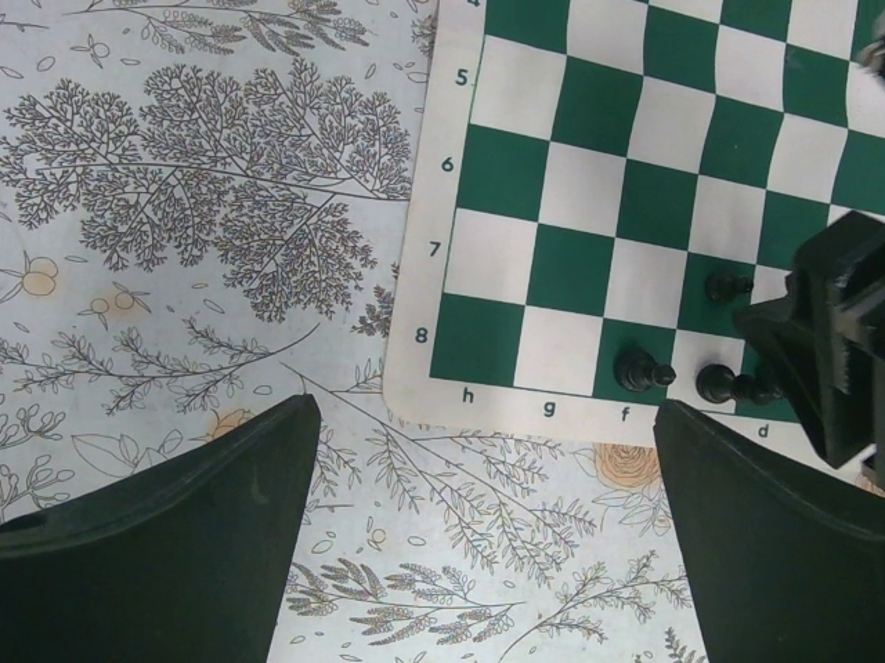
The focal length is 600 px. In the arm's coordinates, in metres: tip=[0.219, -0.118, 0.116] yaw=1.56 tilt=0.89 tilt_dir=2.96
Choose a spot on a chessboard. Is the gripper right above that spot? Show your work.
Chessboard: pixel (660, 134)
Going straight down, the gripper lands at: (438, 380)
Gap right in the picture: about 0.101 m
Gap up in the picture: about 0.113 m
Picture right, in the arm's axes = (cos(yaw), sin(yaw)) = (cos(1.56), sin(1.56)) = (0.011, 1.000)
Picture up, in the arm's axes = (-sin(yaw), cos(yaw)) = (-1.000, 0.011)
Move = gap right * picture right + gap up * picture up = 0.101 * (0.011, 1.000) + 0.113 * (-1.000, 0.011) = (-0.112, 0.102) m
Goal = tip + move = (0.219, -0.118) + (-0.112, 0.102) = (0.107, -0.016) m
Distance to move = sqrt((-0.112)^2 + 0.102^2) = 0.151 m
Lined up (within 0.02 m)? 0.151 >= 0.02, so no
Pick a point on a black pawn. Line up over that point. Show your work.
Black pawn: pixel (639, 373)
Going straight down, the gripper lands at: (438, 380)
Gap right in the picture: about 0.089 m
Gap up in the picture: about 0.003 m
Picture right, in the arm's axes = (cos(yaw), sin(yaw)) = (cos(1.56), sin(1.56)) = (0.011, 1.000)
Picture up, in the arm's axes = (-sin(yaw), cos(yaw)) = (-1.000, 0.011)
Move = gap right * picture right + gap up * picture up = 0.089 * (0.011, 1.000) + 0.003 * (-1.000, 0.011) = (-0.002, 0.089) m
Goal = tip + move = (0.219, -0.118) + (-0.002, 0.089) = (0.217, -0.029) m
Distance to move = sqrt((-0.002)^2 + 0.089^2) = 0.089 m
Lined up before the move (within 0.02 m)? 0.089 >= 0.02, so no
